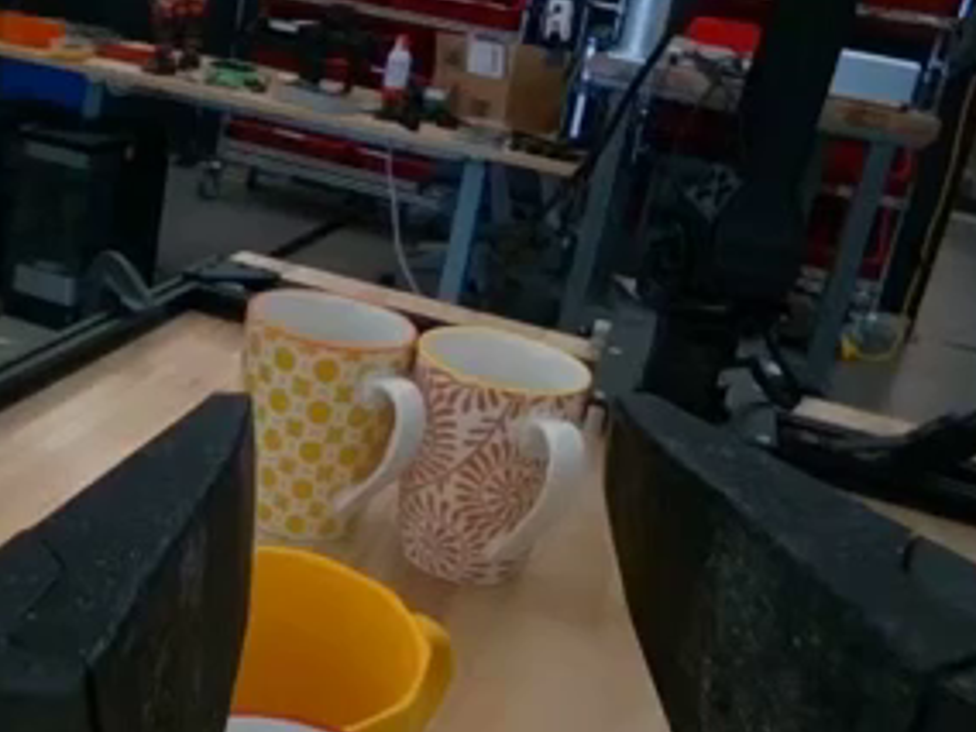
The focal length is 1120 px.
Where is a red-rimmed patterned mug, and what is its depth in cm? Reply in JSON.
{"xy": [496, 472], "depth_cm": 51.8}
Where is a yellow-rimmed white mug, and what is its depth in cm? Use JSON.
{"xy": [335, 403], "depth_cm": 52.8}
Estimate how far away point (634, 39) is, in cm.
300.9
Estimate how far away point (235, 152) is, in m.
5.071
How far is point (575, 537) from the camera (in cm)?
60.5
